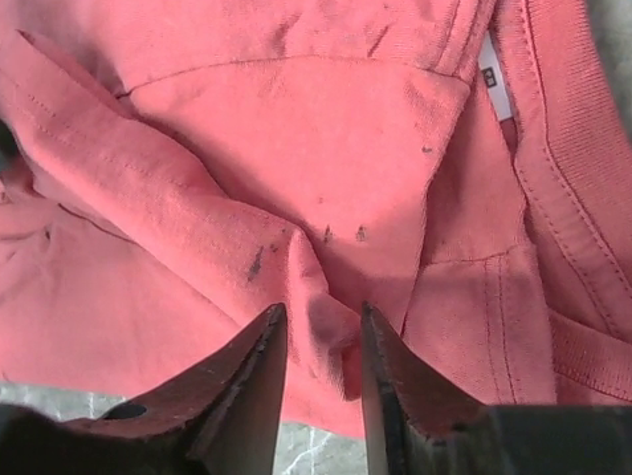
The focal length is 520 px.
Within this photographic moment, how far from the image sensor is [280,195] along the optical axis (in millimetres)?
185

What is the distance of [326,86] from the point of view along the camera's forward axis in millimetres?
161

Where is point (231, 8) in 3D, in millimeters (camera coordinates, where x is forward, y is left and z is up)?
(171, 27, 74)

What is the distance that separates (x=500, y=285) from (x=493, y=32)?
72 millimetres

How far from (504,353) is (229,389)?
0.09 metres

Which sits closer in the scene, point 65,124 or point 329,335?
point 329,335

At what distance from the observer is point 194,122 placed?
193 millimetres

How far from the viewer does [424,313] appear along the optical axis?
16.3cm

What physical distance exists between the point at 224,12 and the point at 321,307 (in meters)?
0.10

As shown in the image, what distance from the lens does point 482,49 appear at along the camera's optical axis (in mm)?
148

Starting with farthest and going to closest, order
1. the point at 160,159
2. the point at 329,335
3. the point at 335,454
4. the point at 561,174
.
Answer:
the point at 335,454
the point at 160,159
the point at 329,335
the point at 561,174

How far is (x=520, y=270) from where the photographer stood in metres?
0.14

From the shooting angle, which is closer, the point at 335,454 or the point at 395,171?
the point at 395,171

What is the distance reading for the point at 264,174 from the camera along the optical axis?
0.19 metres

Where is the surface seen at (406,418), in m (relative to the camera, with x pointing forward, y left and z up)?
(0.071, -0.012, -0.025)

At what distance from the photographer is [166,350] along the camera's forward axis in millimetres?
259

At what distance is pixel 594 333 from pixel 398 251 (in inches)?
2.39

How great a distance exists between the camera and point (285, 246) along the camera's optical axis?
17.8cm

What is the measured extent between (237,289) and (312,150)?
53 millimetres

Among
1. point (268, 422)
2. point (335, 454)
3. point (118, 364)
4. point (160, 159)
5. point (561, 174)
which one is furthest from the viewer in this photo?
point (118, 364)

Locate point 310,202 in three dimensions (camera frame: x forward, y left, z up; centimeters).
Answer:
(17.8, 0.2, 1.2)

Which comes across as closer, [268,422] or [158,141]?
[268,422]

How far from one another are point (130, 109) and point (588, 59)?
0.16m
